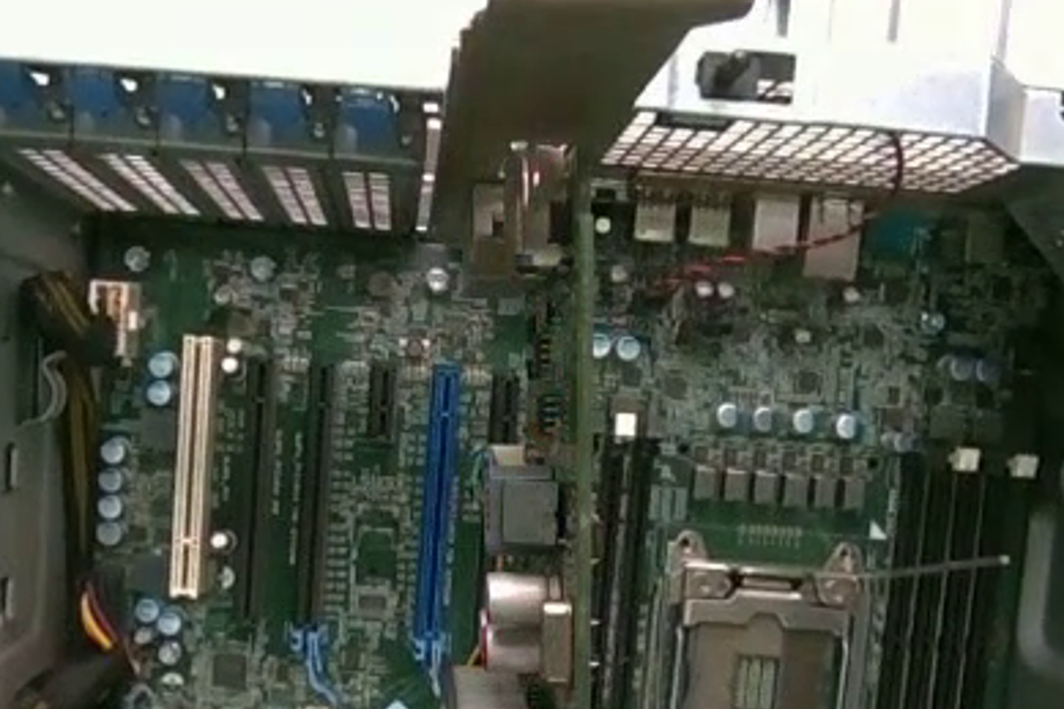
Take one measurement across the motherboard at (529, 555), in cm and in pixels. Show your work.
True span ~ 28.7 cm
Edge pixels: (101, 548), (1017, 563)
Span in the image = sqrt((1017 - 101)**2 + (563 - 548)**2) = 916 px
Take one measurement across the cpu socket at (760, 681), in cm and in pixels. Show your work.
True span ~ 7.4 cm
Edge pixels: (650, 676), (861, 687)
Span in the image = sqrt((861 - 650)**2 + (687 - 676)**2) = 211 px
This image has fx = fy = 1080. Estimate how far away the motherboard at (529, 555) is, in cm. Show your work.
Distance = focal length * true span / span in the image = 1080 * 28.7 / 916 = 33.8 cm
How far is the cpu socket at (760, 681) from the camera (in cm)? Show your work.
Distance = focal length * true span / span in the image = 1080 * 7.4 / 211 = 37.9 cm
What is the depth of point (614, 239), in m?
0.356
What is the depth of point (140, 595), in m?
0.361
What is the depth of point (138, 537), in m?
0.360
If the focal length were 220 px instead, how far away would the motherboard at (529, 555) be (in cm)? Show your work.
Distance = focal length * true span / span in the image = 220 * 28.7 / 916 = 6.9 cm
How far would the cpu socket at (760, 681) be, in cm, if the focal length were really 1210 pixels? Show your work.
Distance = focal length * true span / span in the image = 1210 * 7.4 / 211 = 42.4 cm
